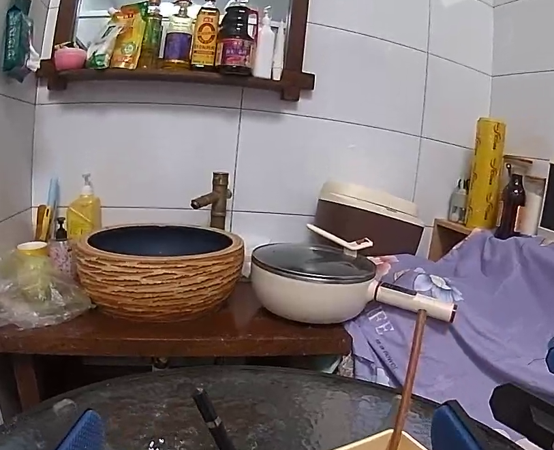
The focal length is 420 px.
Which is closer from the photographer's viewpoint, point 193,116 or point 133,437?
point 133,437

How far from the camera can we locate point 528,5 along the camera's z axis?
1130mm

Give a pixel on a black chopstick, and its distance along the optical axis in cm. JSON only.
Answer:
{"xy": [228, 448], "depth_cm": 21.2}

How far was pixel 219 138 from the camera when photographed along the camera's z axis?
1178mm

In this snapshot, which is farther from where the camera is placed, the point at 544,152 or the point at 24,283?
the point at 544,152

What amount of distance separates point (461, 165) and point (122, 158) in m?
1.121

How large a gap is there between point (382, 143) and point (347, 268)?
1.881 ft

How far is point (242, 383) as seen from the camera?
0.628 metres

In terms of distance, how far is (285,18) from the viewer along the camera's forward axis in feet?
3.824

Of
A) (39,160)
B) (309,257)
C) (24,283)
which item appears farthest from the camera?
(39,160)

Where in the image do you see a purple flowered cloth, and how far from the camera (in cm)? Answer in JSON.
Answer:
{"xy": [543, 327], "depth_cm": 81.1}

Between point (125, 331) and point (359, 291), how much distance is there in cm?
48.4

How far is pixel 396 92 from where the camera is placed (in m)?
1.284

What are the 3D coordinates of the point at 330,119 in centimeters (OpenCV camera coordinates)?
(16.3, -32.6, 124.8)

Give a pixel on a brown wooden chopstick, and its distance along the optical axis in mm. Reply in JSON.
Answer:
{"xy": [403, 409], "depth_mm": 286}

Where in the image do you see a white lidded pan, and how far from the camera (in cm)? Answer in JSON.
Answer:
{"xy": [311, 286], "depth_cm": 82.5}

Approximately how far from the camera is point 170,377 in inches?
24.35

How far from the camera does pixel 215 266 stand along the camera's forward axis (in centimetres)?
82.2

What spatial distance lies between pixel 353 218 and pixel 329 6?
692 millimetres

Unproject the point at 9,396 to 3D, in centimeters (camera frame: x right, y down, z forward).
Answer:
(-63.7, 38.2, 77.8)

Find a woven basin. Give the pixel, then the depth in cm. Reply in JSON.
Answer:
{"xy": [161, 269], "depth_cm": 76.0}

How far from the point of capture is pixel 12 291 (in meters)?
0.726
